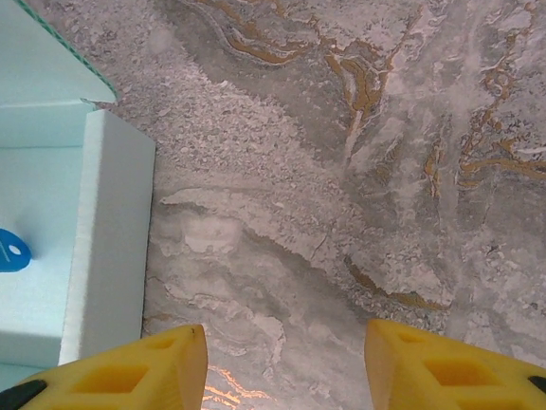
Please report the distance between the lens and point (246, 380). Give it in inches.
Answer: The z-distance from the camera to point (246, 380) is 5.6 in.
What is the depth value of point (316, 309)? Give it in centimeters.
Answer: Point (316, 309) lies at roughly 14.0 cm from the camera.
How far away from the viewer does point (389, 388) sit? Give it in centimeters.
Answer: The range from the camera to point (389, 388) is 7.6 cm.
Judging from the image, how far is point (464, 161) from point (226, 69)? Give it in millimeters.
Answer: The actual distance between point (464, 161) and point (226, 69) is close to 103 mm.
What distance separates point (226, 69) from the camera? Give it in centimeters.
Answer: Along the camera's viewing axis, point (226, 69) is 16.0 cm out.
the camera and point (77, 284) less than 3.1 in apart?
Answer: No
